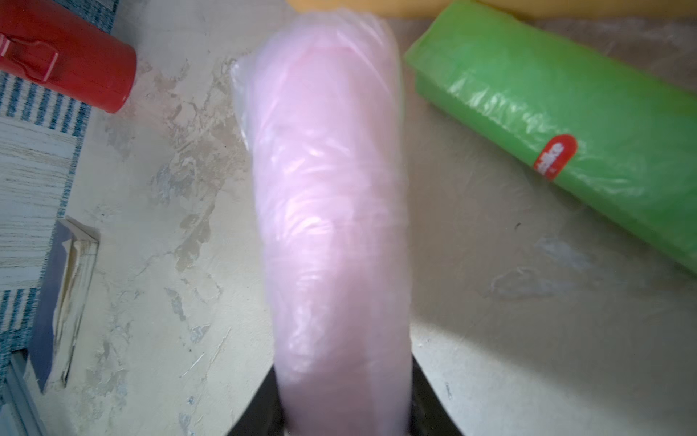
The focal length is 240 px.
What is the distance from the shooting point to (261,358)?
18.4cm

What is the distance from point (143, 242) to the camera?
0.904 feet

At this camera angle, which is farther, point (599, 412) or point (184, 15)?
point (184, 15)

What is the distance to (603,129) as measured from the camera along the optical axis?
3.33 inches

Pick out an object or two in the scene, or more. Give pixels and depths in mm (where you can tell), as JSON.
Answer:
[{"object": "pink roll", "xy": [332, 208]}, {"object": "green roll", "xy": [546, 125], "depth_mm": 94}]

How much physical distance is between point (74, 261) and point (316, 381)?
418 mm

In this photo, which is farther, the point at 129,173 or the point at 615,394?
the point at 129,173

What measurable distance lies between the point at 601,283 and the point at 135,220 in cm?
40.4

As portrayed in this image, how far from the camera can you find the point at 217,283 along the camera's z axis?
21.5 cm

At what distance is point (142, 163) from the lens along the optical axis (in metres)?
0.296

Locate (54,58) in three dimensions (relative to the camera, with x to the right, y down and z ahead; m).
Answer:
(-0.318, -0.161, 0.268)

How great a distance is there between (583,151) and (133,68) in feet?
1.536

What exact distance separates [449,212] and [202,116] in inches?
10.01

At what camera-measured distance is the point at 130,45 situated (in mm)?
341

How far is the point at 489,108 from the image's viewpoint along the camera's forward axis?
105 mm

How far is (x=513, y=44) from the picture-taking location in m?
0.100

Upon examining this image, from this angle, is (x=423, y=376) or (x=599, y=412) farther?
(x=599, y=412)

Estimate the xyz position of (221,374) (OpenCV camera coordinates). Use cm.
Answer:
(-10.0, 12.1, 20.1)
